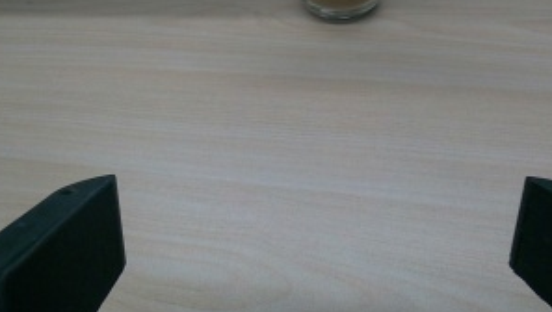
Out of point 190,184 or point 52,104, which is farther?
point 52,104

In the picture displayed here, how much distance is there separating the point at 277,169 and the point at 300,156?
12mm

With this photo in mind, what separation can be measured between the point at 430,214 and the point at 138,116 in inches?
6.02

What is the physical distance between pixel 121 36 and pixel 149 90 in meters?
0.067

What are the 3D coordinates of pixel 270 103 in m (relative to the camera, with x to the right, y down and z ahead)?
(-0.003, -0.028, 0.213)

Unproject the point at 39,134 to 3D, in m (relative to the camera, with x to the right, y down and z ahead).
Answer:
(-0.125, -0.011, 0.214)

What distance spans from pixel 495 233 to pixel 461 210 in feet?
0.047

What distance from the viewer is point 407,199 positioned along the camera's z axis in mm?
166

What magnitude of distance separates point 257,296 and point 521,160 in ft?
0.416

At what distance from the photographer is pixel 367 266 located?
5.88 inches

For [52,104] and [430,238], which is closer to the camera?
[430,238]

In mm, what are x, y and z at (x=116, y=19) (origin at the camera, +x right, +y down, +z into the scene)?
(-113, -97, 286)

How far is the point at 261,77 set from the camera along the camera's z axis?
228mm

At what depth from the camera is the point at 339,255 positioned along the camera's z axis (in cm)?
15.3

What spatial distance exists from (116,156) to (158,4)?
147mm

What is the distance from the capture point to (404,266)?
14.8cm

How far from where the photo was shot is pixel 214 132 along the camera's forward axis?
7.97 inches

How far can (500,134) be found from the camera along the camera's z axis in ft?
0.605

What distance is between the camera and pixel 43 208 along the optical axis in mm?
74

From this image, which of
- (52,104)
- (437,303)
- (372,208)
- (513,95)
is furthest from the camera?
(52,104)

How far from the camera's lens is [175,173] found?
0.188 metres

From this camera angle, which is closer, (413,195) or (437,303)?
(437,303)

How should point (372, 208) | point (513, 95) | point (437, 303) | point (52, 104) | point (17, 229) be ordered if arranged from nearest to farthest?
point (17, 229) → point (437, 303) → point (372, 208) → point (513, 95) → point (52, 104)
